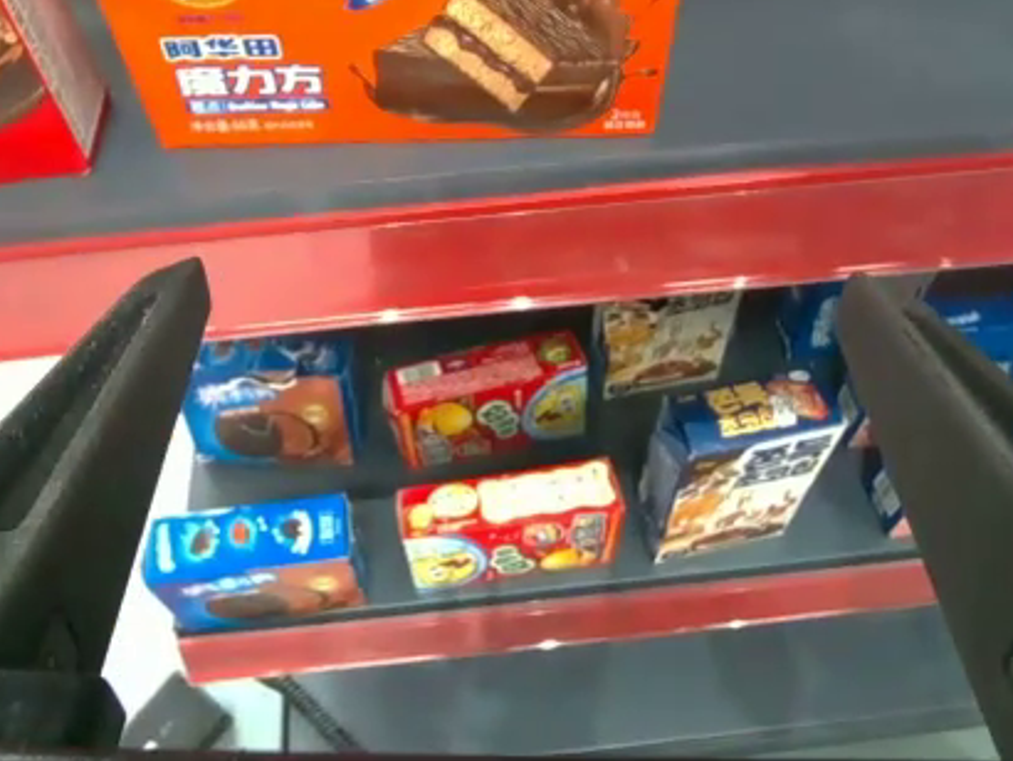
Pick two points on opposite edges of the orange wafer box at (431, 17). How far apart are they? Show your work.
Actual size ≈ 16.8 cm
Edge pixels: (107, 17), (675, 17)
Size in pixels = 675 - 107 = 568 px
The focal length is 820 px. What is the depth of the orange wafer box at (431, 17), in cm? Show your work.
Distance = focal length × actual size / size in pixels = 820 × 16.8 / 568 = 24.3 cm
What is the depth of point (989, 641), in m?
0.089
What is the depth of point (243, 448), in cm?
63.2
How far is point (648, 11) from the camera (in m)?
0.238
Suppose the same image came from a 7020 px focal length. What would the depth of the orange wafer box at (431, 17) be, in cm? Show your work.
Distance = focal length × actual size / size in pixels = 7020 × 16.8 / 568 = 207.6 cm
